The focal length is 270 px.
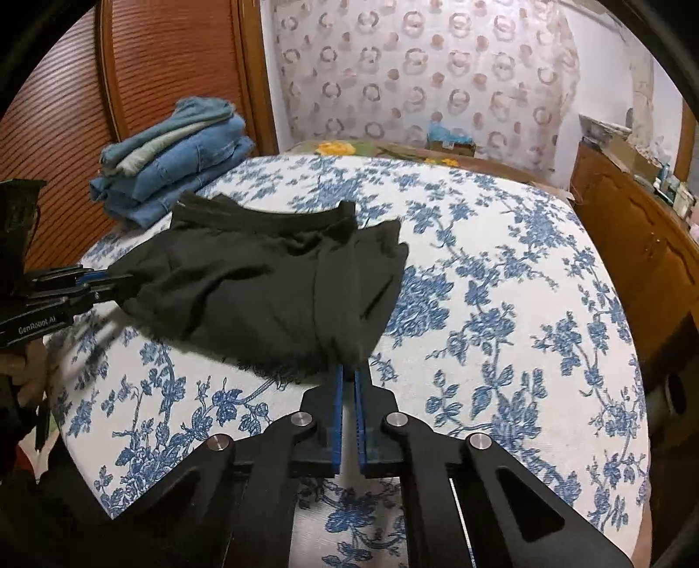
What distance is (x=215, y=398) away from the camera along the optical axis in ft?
0.452

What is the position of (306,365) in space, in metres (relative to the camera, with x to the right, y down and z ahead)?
(-0.021, 0.035, 0.146)

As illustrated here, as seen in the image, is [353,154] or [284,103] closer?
[353,154]

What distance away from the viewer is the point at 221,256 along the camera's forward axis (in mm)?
176

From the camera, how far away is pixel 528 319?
0.162 metres

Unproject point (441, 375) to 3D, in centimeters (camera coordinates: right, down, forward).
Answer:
(5.3, 4.1, 14.3)

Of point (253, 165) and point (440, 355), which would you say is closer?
point (440, 355)

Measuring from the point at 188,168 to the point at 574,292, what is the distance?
456 millimetres

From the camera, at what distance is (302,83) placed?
5.205 feet

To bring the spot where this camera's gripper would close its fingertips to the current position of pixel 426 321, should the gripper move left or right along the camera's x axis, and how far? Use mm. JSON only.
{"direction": "right", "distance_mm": 50}

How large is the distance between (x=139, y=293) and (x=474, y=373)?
232mm

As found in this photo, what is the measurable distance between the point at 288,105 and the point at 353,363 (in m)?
2.335

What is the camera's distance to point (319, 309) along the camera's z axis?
0.148 m

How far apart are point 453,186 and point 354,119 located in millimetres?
1837

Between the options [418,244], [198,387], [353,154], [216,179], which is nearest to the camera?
[198,387]

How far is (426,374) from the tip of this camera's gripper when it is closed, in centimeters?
4.6

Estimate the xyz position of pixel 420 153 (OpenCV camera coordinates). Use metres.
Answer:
(0.360, -0.707, 1.141)

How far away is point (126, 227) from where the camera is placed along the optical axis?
31.5 centimetres

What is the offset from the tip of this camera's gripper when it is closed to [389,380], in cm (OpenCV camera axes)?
(2.2, 0.6, 1.4)

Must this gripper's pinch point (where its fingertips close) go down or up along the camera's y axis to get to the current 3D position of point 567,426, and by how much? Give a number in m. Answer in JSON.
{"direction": "down", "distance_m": 0.036}

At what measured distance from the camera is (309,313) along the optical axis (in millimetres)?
149

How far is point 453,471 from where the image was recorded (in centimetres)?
6.5

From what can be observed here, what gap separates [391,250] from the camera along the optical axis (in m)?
0.194

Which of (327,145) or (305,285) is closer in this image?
(305,285)

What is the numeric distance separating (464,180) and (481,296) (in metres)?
0.208

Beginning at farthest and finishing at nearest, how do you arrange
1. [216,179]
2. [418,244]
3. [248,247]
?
1. [216,179]
2. [418,244]
3. [248,247]

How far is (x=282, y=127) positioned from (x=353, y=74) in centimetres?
75.3
